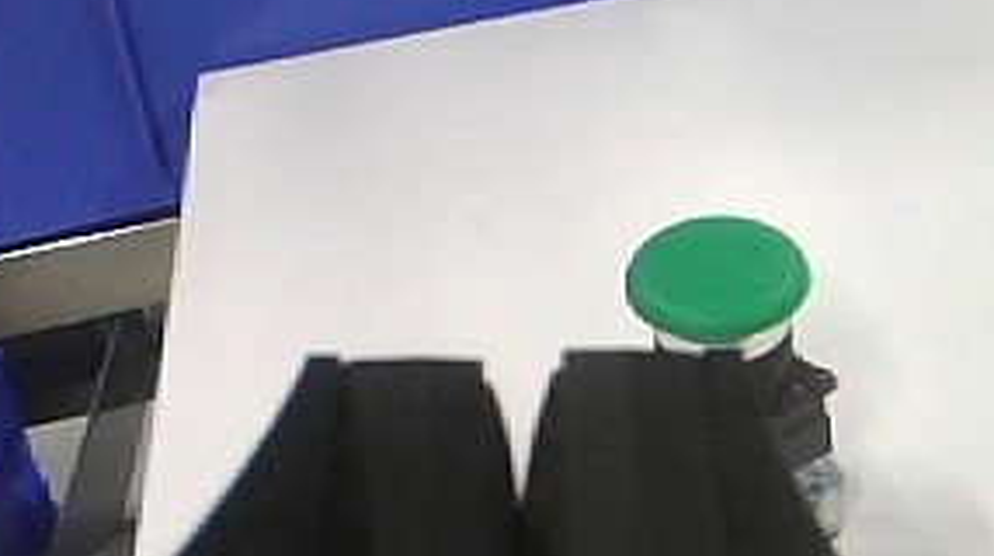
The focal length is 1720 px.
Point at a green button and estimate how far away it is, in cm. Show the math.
Position in the image: (717, 283)
Opposite edges: (627, 281), (808, 281)
Span in pixels = 808 - 627 = 181 px
True span ≈ 3.6 cm
Distance = focal length * true span / span in pixels = 1720 * 3.6 / 181 = 34.2 cm
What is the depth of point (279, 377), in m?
0.451
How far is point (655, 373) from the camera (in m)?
0.107
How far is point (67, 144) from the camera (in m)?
0.641
